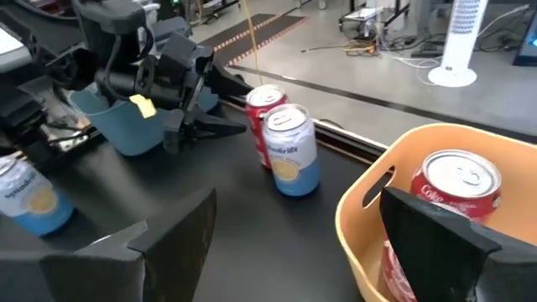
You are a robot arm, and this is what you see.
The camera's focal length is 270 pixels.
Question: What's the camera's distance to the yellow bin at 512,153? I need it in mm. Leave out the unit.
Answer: 249

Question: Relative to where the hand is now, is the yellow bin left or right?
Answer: right

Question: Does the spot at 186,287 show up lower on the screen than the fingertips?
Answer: Yes.

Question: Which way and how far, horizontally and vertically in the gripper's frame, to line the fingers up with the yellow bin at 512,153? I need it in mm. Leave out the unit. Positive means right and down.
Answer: [210, 34]

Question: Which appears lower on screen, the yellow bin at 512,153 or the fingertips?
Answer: The fingertips.

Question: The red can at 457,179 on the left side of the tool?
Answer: No.

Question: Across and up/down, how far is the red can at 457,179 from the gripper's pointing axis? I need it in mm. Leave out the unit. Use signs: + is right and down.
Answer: [140, 43]

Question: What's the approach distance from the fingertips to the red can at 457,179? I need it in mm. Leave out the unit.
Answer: 104

